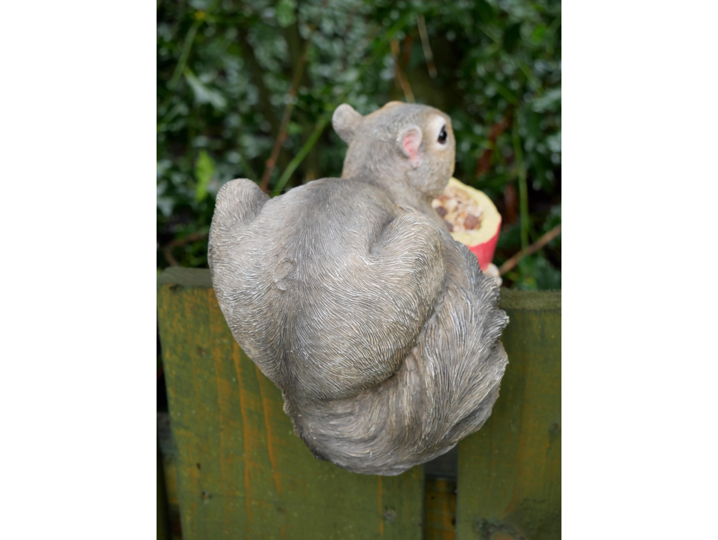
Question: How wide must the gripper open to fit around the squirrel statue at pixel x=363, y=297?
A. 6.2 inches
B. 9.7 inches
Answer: A

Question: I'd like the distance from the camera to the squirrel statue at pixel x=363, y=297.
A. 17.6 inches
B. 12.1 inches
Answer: A

